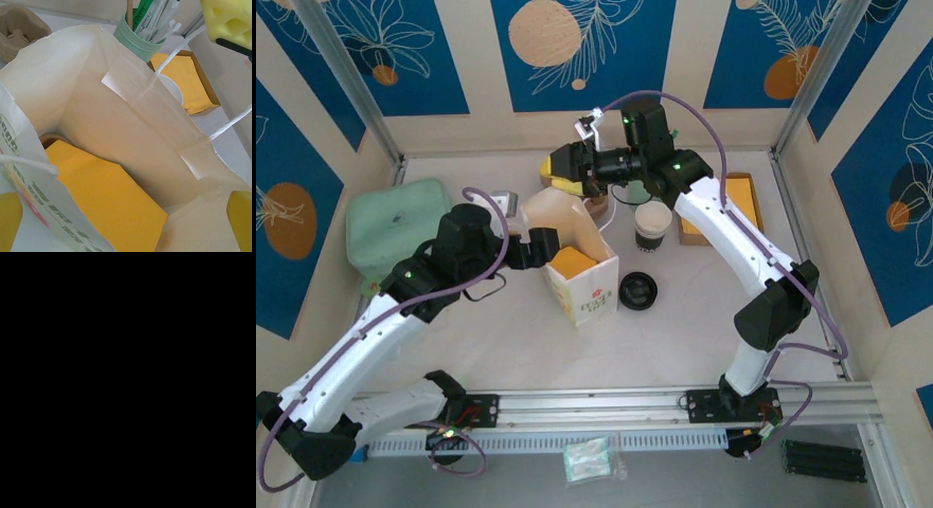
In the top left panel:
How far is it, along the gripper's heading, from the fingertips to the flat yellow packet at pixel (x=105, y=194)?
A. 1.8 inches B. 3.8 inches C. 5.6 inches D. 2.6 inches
C
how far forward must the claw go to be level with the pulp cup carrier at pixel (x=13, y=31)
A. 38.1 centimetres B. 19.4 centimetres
A
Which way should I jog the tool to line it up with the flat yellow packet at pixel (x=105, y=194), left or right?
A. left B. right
A
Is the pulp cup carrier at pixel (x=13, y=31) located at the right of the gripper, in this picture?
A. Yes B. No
B
